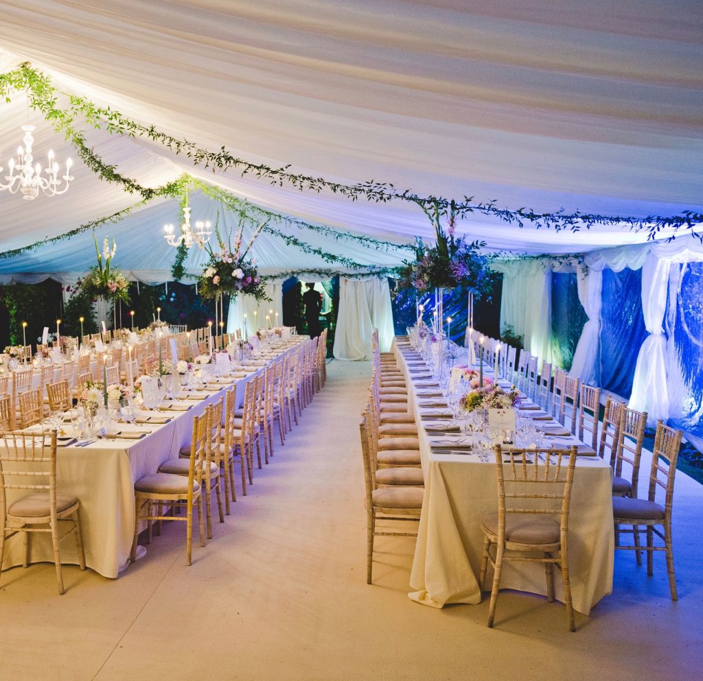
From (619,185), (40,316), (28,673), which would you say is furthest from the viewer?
(40,316)

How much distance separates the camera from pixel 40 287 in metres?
18.5

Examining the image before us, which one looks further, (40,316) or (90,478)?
(40,316)

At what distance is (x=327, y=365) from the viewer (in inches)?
647

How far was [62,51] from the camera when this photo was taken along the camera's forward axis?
4129 mm

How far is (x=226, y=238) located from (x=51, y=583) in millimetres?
11879

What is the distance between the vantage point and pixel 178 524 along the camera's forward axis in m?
5.24

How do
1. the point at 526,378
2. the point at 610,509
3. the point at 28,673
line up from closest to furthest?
the point at 28,673
the point at 610,509
the point at 526,378

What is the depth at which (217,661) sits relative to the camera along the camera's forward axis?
3.24 metres

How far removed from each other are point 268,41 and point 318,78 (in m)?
0.39

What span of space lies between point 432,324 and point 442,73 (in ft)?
47.0

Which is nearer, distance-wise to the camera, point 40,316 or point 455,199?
point 455,199

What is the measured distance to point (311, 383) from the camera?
37.0 feet

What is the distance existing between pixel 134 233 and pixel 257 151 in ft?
32.9

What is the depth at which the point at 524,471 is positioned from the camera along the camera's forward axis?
11.7 ft

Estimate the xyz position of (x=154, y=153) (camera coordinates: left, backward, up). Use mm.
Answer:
(2642, -8727, 2509)

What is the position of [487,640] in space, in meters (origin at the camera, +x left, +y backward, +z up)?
(-0.72, -3.44, -1.59)

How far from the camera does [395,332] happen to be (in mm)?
18719

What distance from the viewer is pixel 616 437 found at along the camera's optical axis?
4715mm

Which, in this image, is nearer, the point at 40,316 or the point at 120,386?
the point at 120,386

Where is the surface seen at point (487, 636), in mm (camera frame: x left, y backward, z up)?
(-730, -3490, -1584)

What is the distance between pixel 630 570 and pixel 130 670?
310 centimetres

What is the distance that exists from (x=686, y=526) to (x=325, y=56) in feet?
14.4
